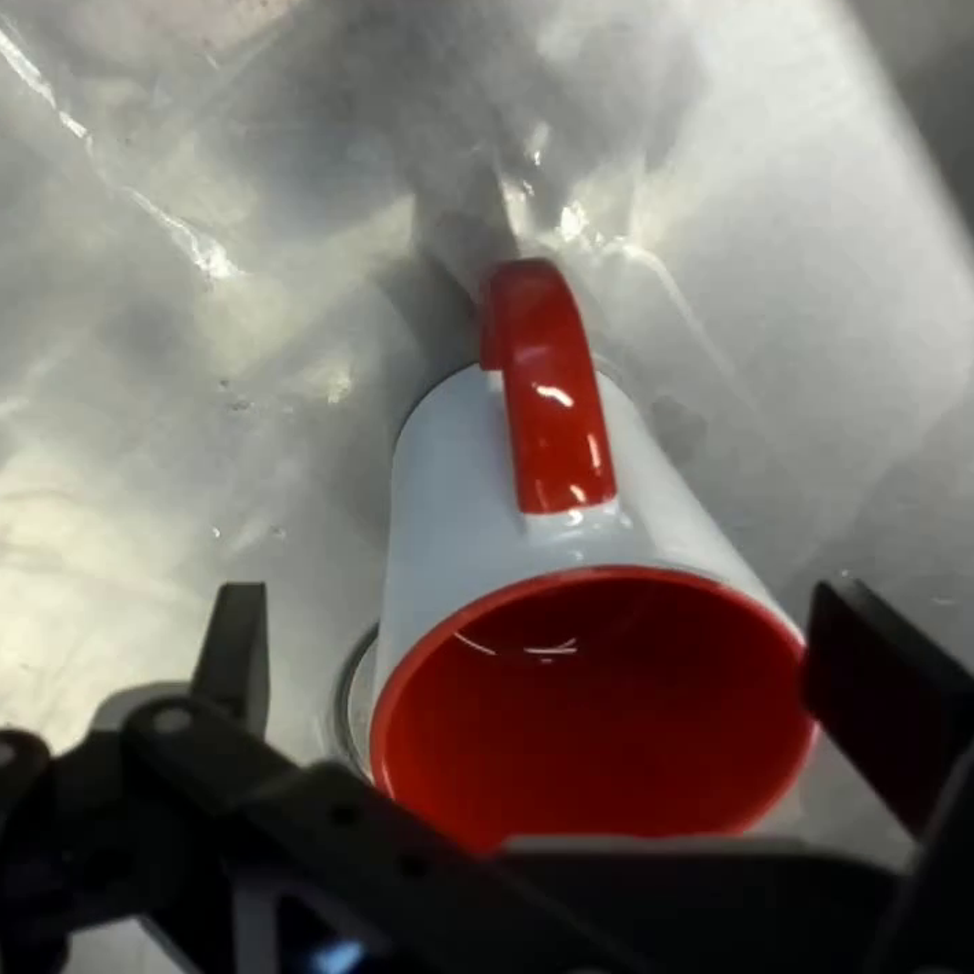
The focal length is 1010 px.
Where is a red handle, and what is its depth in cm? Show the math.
Location: (533, 333)
Endpoints: (505, 394), (593, 373)
Apparent size = √((593 - 505)² + (394 - 373)²) = 90 px
Actual size ≈ 1.6 cm
Depth = focal length × actual size / apparent size = 1010 × 1.6 / 90 = 18.0 cm
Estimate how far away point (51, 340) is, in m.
0.27
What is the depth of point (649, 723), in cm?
22.8
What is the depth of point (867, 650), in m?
0.14
